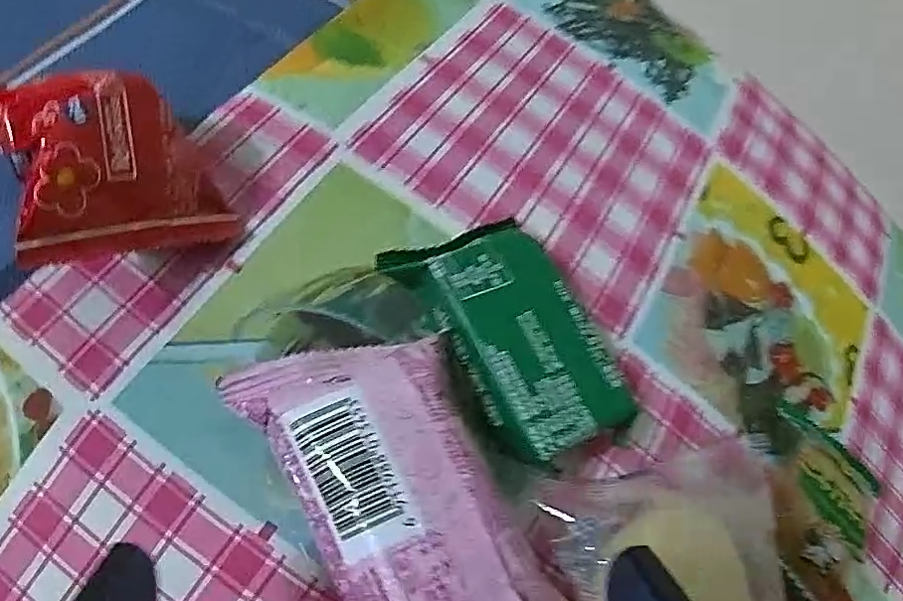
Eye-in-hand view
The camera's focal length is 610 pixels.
(1) If I put my fingers on the right side of the green packet at x=542, y=373, from the camera's view, are they between the green packet at x=542, y=373 and the red packet at x=100, y=153?
(A) yes
(B) no
Solution: B
(2) In image coordinates where y increases downward, which object has the smaller y value: the red packet at x=100, y=153 or the green packet at x=542, y=373?
(A) the green packet
(B) the red packet
Solution: B
(3) Would cropping away the left half of this picture keep the red packet at x=100, y=153 in view?
(A) no
(B) yes
Solution: A
